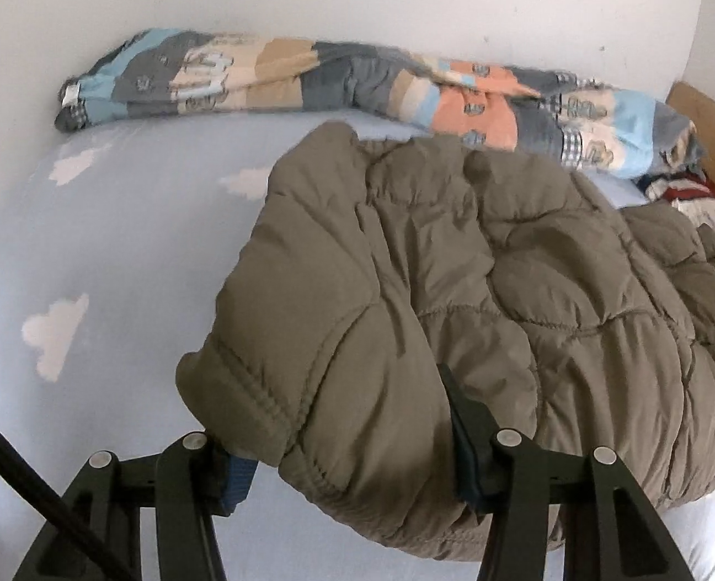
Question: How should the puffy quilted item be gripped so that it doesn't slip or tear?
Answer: Pinch a good fold of the fabric firmly but gently, and lift it slowly without snagging the stitching.

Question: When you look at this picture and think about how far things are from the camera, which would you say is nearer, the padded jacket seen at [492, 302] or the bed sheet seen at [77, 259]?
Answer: The padded jacket.

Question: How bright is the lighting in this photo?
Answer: Fairly soft, moderate indoor light

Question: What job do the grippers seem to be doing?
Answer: They seem to be handling a padded garment on a bed, perhaps to fold it or lay it out.

